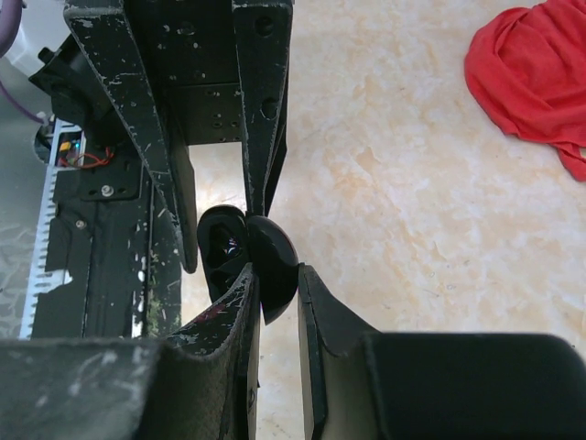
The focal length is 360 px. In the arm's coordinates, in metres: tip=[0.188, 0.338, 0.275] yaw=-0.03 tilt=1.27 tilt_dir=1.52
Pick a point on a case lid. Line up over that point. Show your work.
Case lid: at (272, 261)
Spot straight below the gripper: (283, 271)
Offset right in the image ≈ -0.005 m
Offset up in the image ≈ 0.002 m
Image right, in the arm's axes = (cos(yaw), sin(yaw)) = (cos(-0.03), sin(-0.03)) = (1.000, -0.030)
Image up, in the arm's axes = (-sin(yaw), cos(yaw)) = (0.030, 1.000)
Move = offset right × image right + offset up × image up = -0.005 × (1.000, -0.030) + 0.002 × (0.030, 1.000) = (-0.005, 0.002) m
New position = tip + move = (0.188, 0.338) + (-0.005, 0.002) = (0.183, 0.340) m
Distance to move = √((-0.005)² + 0.002²) = 0.005 m
Lined up to begin with (within 0.02 m)? 0.005 < 0.02, so yes
